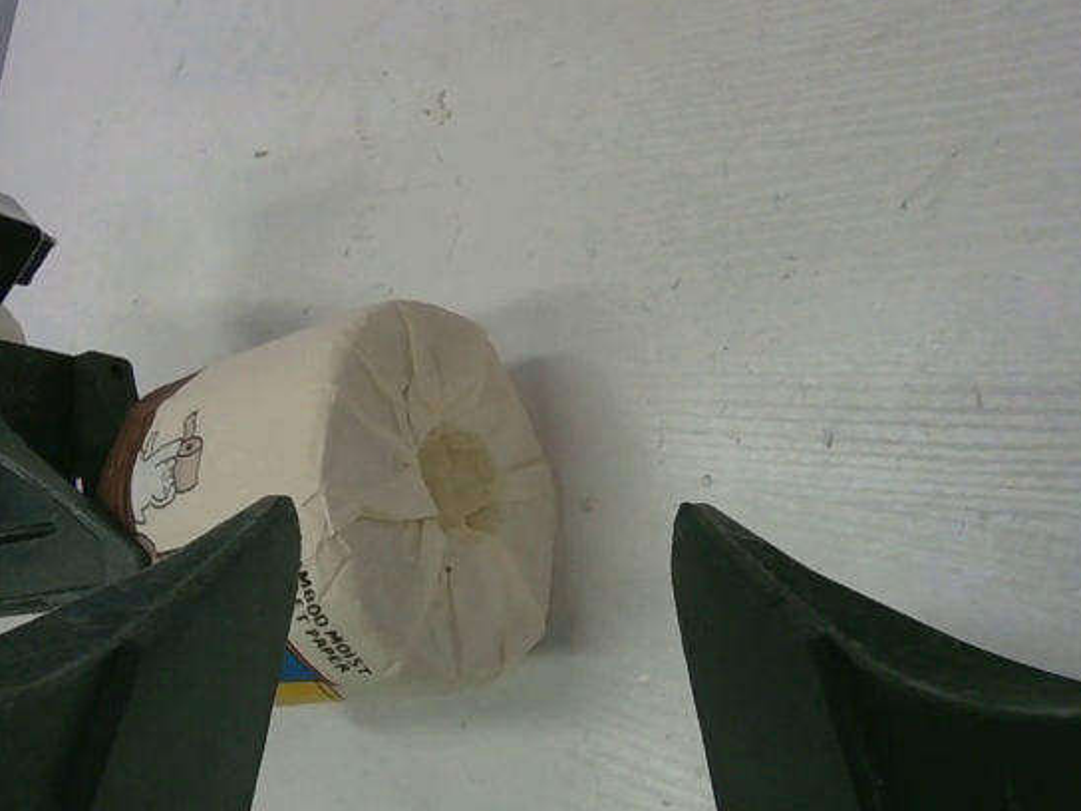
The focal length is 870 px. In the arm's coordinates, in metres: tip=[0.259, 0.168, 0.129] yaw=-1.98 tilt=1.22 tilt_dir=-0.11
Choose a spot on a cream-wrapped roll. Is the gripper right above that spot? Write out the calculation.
Cream-wrapped roll: pixel (362, 418)
Spot straight below the gripper: (765, 559)
Error right in the picture ≈ -0.073 m
Error up in the picture ≈ 0.036 m
Picture right, in the arm's axes = (cos(yaw), sin(yaw)) = (cos(-1.98), sin(-1.98)) = (-0.398, -0.917)
Picture up, in the arm's axes = (-sin(yaw), cos(yaw)) = (0.917, -0.398)
Move = error right * picture right + error up * picture up = -0.073 * (-0.398, -0.917) + 0.036 * (0.917, -0.398) = (0.062, 0.053) m
Target = tip + move = (0.259, 0.168) + (0.062, 0.053) = (0.321, 0.221) m
Distance to move = sqrt(0.062^2 + 0.053^2) = 0.082 m
Lined up (within 0.02 m)? 0.082 >= 0.02, so no
